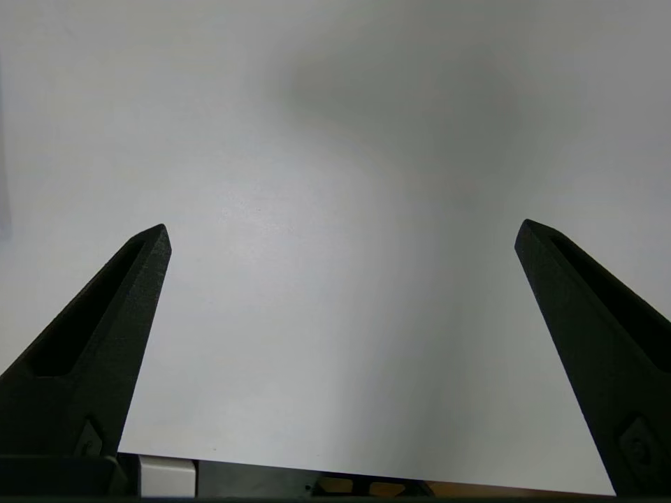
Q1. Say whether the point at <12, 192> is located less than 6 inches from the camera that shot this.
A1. no

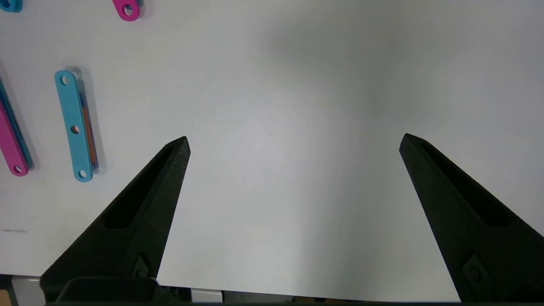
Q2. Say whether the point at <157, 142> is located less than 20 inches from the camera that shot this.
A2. yes

